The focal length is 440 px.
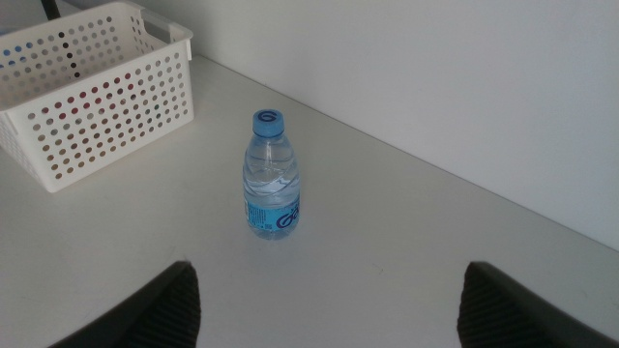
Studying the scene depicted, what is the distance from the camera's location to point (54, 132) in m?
0.52

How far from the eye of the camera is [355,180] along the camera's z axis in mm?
622

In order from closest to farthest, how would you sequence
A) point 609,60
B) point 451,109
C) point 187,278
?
point 187,278 < point 609,60 < point 451,109

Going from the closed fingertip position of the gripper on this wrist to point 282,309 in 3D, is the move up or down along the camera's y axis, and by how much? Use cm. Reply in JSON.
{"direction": "down", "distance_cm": 11.6}

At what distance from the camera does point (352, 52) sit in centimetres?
63.1

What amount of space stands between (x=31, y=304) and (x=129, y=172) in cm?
21.4

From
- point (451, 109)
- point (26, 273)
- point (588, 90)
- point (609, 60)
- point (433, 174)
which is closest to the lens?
point (609, 60)

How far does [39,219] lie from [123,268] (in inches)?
5.74

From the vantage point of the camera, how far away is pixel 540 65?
1.573ft

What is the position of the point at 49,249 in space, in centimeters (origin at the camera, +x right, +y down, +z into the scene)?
(-30.8, 9.1, 52.0)

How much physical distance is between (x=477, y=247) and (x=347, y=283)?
0.17 meters

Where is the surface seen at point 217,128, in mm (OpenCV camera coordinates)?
(-149, -72, 704)

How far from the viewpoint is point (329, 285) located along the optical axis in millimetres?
494

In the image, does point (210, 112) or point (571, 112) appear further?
point (210, 112)

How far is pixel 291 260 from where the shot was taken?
20.42 inches

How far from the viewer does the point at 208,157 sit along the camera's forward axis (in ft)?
2.14

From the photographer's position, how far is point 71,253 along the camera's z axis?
0.52 meters

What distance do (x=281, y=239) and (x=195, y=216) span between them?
118 mm

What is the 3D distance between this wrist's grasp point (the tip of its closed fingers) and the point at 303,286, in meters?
0.39

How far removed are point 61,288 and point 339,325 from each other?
0.31 metres

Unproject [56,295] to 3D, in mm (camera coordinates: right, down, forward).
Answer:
(-274, 133, 476)

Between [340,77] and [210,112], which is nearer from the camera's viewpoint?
[340,77]

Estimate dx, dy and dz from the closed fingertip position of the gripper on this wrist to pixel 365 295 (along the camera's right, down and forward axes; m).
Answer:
(0.055, 0.104, 0.368)

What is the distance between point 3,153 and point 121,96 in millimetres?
232

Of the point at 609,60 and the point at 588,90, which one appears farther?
the point at 588,90

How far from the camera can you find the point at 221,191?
599 millimetres

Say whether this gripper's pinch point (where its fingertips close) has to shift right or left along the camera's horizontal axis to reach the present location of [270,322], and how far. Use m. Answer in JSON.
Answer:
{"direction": "left", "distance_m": 0.048}
